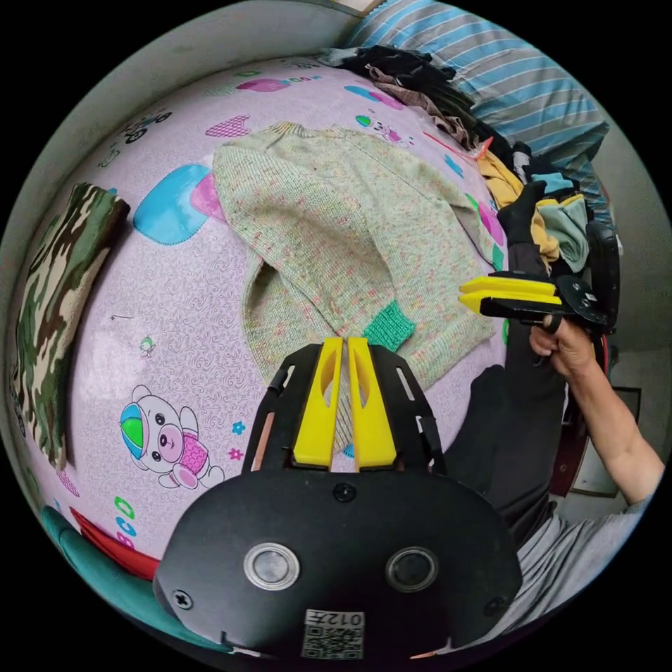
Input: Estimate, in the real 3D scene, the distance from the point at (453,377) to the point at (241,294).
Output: 0.331 metres.
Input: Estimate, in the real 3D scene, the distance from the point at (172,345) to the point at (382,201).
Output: 0.349 metres.
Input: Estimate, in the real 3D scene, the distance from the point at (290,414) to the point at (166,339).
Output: 0.196 metres.
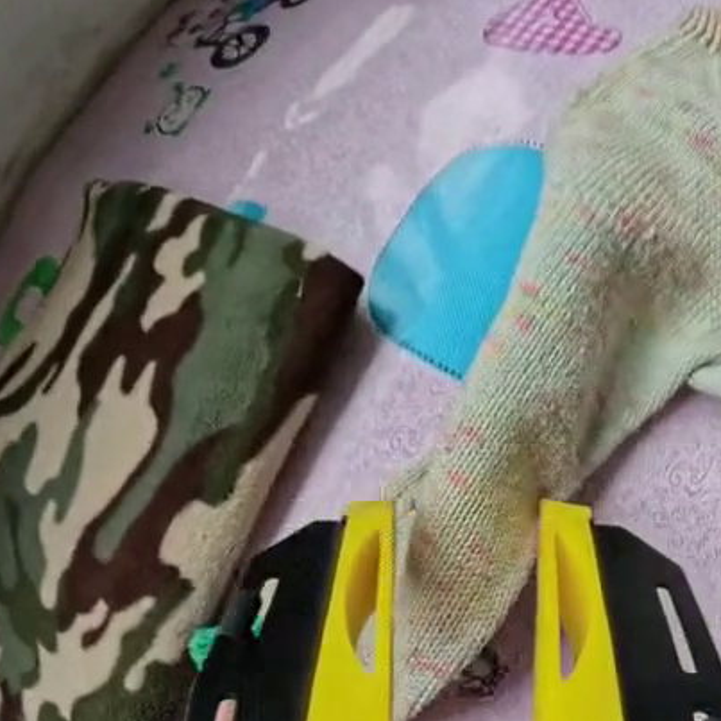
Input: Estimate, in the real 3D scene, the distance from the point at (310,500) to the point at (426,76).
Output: 0.275 metres.
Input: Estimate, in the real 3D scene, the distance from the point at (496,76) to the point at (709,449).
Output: 0.254 metres.
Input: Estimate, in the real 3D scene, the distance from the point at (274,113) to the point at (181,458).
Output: 0.252 metres.
